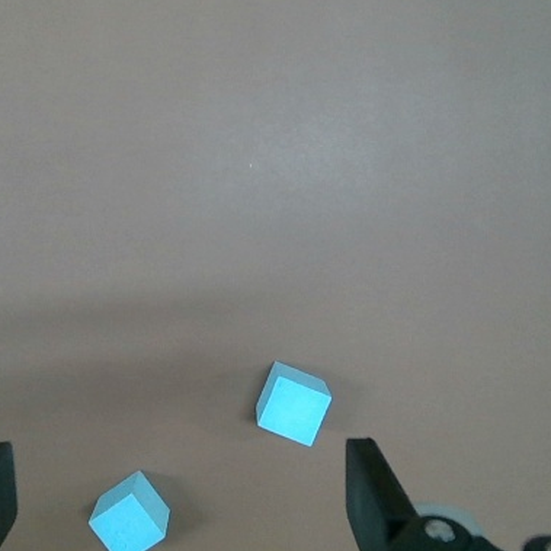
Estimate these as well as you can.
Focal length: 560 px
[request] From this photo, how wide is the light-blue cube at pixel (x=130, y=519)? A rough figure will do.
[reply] 7 cm.
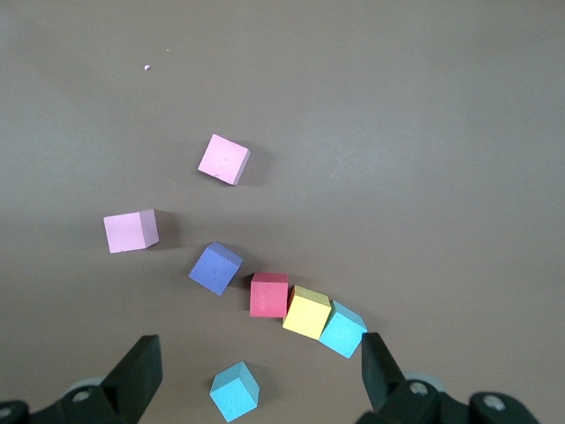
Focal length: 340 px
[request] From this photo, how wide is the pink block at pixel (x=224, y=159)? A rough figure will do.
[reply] 6 cm.
